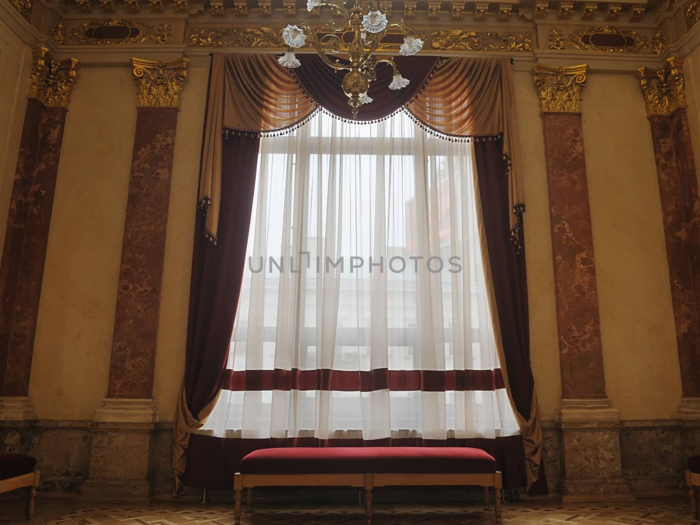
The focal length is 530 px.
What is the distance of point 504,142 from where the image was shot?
4893mm

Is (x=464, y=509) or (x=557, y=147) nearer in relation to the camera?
(x=464, y=509)

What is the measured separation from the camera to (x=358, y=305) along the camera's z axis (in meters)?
4.76

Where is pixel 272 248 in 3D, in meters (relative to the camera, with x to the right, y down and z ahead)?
(-0.71, -0.13, 4.86)

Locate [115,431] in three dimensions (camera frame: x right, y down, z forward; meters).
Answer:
(-1.94, 1.40, 4.40)

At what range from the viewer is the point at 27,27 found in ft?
16.1

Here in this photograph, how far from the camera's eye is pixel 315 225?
4.90 meters

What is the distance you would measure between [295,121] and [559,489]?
3.99 metres

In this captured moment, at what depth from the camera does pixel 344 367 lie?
4653mm

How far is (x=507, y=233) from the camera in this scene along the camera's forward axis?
4842 millimetres

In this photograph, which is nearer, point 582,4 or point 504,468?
point 504,468

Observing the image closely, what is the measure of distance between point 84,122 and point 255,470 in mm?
3646

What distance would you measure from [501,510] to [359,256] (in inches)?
92.7

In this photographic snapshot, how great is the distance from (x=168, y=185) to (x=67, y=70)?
5.08 feet

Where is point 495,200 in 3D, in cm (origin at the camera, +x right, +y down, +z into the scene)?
(134, -57, 488)

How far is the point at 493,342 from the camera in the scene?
15.5ft

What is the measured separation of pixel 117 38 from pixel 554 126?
4.36 metres

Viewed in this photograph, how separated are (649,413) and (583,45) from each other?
11.7 ft

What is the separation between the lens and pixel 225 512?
411cm

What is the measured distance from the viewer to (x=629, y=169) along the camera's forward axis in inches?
200

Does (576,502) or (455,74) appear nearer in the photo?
(576,502)
